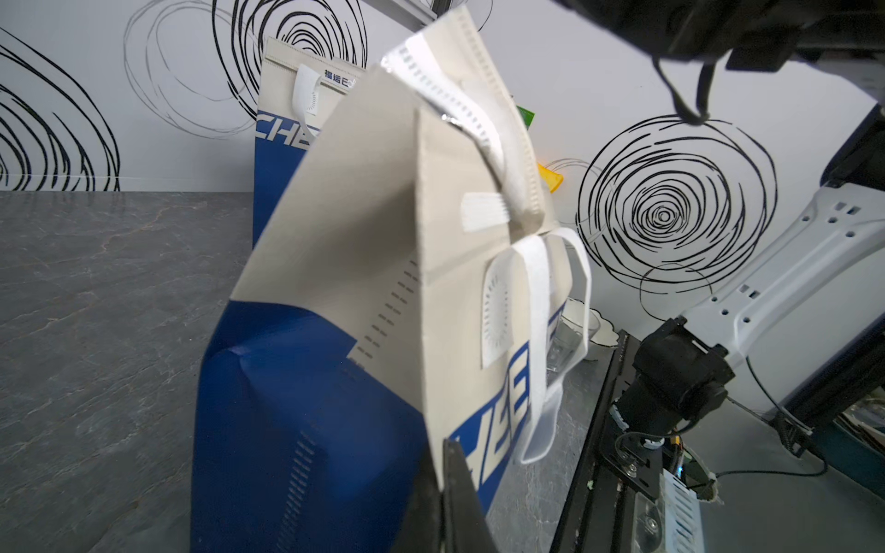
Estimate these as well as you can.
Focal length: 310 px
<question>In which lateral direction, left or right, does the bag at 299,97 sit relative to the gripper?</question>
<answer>left</answer>
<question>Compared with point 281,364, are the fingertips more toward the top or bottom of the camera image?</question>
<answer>bottom</answer>
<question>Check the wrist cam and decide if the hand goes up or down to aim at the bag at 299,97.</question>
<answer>up</answer>
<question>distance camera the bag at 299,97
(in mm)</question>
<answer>389</answer>
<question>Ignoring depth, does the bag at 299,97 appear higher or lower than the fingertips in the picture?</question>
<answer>higher</answer>
